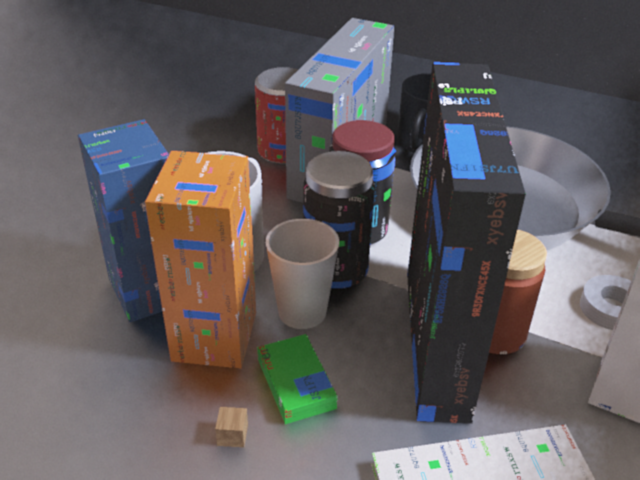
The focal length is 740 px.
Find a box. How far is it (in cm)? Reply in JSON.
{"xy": [296, 378], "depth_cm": 68.6}
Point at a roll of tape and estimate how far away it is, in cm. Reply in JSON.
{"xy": [597, 296], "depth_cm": 77.9}
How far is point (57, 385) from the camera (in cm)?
70.0
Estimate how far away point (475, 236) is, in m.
0.537
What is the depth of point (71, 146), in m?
1.029
